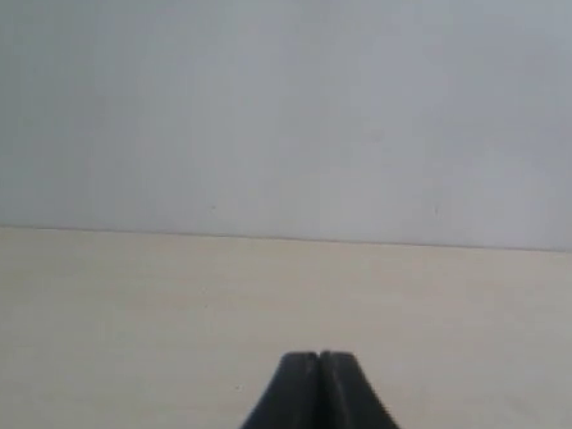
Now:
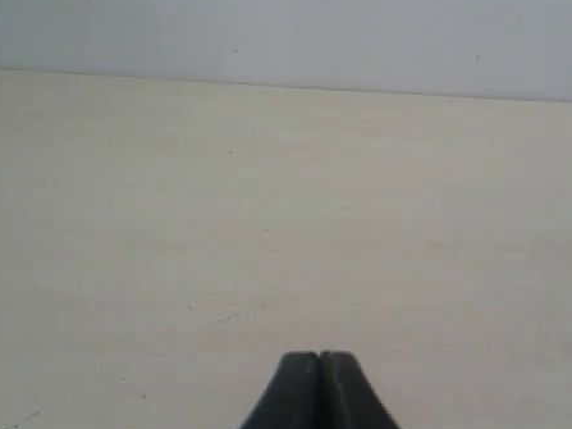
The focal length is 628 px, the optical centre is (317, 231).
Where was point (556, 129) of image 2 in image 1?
[512, 278]
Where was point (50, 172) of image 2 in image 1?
[28, 330]
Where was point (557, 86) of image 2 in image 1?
[511, 236]
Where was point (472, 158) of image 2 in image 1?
[435, 307]
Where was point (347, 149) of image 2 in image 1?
[317, 300]
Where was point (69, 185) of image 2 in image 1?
[46, 343]
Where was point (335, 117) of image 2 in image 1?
[306, 267]
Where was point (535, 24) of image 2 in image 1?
[486, 183]
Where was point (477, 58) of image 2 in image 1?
[436, 211]
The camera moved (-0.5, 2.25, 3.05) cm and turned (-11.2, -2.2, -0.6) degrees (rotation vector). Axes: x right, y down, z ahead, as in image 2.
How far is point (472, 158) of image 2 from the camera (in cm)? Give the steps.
In image 1: (435, 307)
Lens distortion: small
Corrected for the turn = (435, 307) rotated by (11.2, 2.2, 0.6) degrees = (459, 185)
Disparity in y = 185 - 158 = 27 px
Pixels from centre = 185 - 231 = -46 px
Depth = (focal length * move down - pixels from centre * move ahead) / disparity = (628 * 2.25 - (-46) * 3.05) / 27 = (1413 - (-140.3)) / 27 = 1553.3 / 27 = 57.5 cm
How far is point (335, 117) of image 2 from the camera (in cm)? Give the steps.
In image 1: (306, 267)
Lens distortion: small
Corrected for the turn = (306, 267) rotated by (11.2, 2.2, 0.6) degrees = (330, 144)
Disparity in y = 144 - 117 = 27 px
Pixels from centre = 144 - 231 = -87 px
Depth = (focal length * move down - pixels from centre * move ahead) / disparity = (628 * 2.25 - (-87) * 3.05) / 27 = (1413 - (-265.35)) / 27 = 1678.35 / 27 = 62.2 cm
